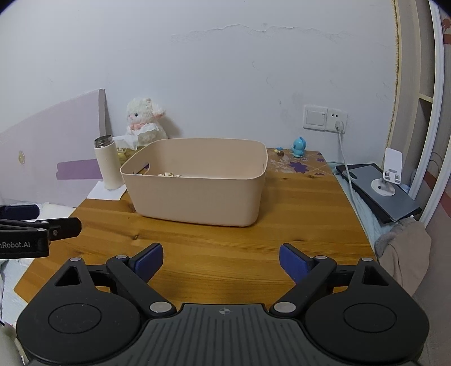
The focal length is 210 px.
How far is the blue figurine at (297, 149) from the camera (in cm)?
69.7
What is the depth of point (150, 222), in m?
0.436
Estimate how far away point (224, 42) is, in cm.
56.9
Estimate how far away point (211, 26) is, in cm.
53.5
